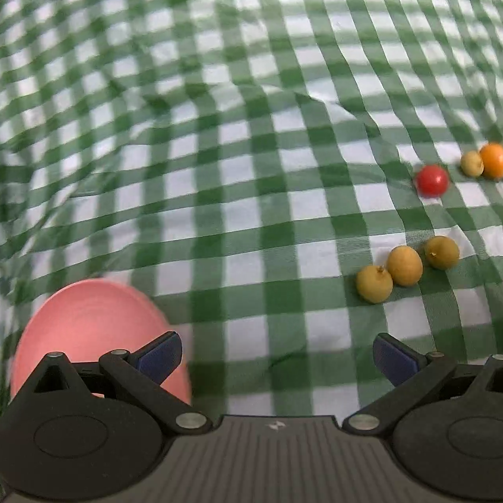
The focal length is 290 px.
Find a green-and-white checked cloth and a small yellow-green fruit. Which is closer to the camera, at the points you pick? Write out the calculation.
Green-and-white checked cloth: at (224, 157), depth ~ 28.9 cm
Small yellow-green fruit: at (373, 279), depth ~ 20.2 cm
Comparison: 20.2 < 28.9
Answer: small yellow-green fruit
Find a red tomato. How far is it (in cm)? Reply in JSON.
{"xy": [432, 179], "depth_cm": 23.3}
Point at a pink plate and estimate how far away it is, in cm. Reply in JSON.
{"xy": [94, 316], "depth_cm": 21.7}
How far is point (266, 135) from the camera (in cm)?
29.3
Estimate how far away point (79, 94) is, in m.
0.307
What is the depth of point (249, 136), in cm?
29.6
